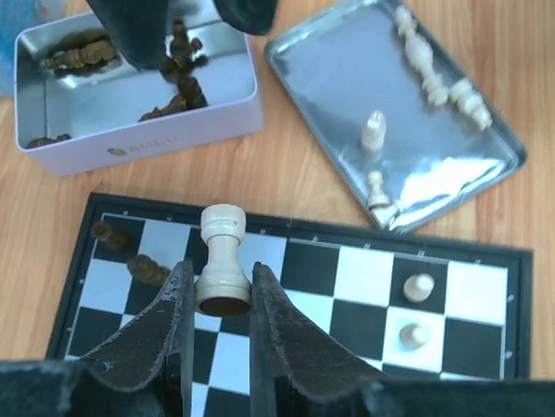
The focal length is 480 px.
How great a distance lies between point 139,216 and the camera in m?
0.354

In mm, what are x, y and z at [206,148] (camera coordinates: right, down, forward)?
(-59, -49, 390)

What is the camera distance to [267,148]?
386 mm

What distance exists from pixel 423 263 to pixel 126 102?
274mm

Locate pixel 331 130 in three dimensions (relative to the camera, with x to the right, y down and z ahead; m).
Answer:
(0.042, -0.061, 0.385)

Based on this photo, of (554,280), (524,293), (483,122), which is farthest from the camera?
(483,122)

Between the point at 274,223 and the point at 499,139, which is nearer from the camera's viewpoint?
the point at 274,223

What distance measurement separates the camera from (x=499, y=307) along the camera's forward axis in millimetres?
317

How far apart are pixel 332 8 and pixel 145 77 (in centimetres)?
17.1

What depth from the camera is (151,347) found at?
82 millimetres

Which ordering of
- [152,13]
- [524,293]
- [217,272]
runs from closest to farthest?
1. [217,272]
2. [152,13]
3. [524,293]

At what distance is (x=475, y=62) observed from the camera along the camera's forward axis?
1.297 feet

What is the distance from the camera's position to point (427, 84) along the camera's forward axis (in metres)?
0.377

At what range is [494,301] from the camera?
1.043 feet

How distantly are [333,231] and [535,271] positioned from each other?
0.139 meters

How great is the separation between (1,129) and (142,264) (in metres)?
0.233

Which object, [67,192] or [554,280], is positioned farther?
[67,192]

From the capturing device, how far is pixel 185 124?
1.163 feet

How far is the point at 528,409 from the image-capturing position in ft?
0.114

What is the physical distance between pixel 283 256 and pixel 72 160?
0.609 feet

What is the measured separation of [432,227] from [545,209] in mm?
78

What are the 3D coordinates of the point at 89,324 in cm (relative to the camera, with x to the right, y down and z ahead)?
(-13.5, 8.3, 33.1)
